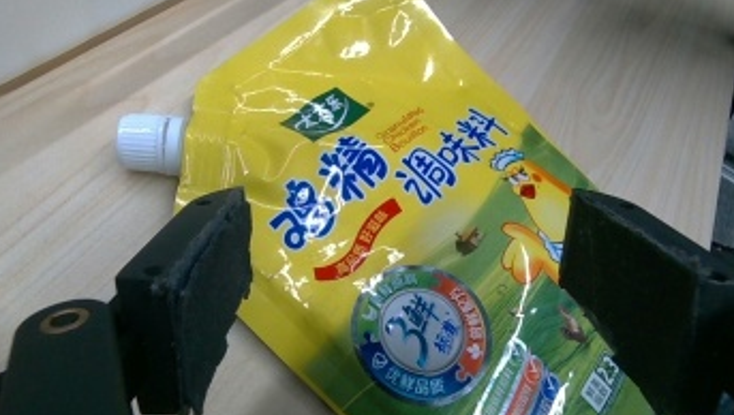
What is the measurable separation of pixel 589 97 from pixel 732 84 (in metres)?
0.12

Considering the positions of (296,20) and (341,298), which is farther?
(296,20)

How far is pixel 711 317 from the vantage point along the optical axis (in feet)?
0.22

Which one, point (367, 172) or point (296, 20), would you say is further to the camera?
point (296, 20)

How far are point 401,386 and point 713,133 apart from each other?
24.3 centimetres

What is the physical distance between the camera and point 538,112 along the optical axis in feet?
0.77

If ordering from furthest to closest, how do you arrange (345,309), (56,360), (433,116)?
1. (433,116)
2. (345,309)
3. (56,360)

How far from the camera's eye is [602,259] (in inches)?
3.50

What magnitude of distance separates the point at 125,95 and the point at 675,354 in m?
0.19

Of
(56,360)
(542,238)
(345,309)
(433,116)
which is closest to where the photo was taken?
(56,360)

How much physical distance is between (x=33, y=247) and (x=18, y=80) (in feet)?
0.24

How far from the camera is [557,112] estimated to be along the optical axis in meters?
0.24

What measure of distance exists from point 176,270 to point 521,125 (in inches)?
6.77

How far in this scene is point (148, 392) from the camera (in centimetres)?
7.0

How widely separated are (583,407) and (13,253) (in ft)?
0.59

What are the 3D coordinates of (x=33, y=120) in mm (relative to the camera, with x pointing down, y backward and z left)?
(-32, -168, 123)

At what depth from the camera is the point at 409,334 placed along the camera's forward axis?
0.464 ft

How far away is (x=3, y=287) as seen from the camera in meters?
0.14

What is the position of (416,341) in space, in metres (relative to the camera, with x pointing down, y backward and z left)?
(0.040, -0.141, -0.015)

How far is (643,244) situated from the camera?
7.8cm

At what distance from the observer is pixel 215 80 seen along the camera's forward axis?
0.591ft

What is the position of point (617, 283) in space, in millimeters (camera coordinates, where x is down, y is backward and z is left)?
(14, -84, -45)

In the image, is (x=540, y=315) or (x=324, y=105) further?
(x=324, y=105)
